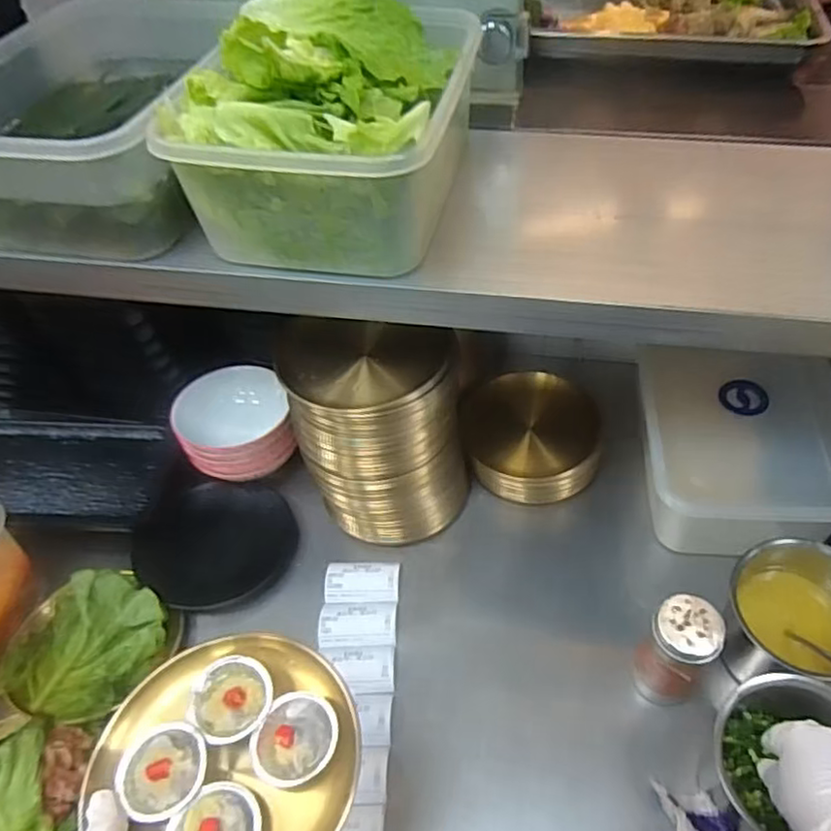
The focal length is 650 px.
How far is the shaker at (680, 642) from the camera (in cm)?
59.9
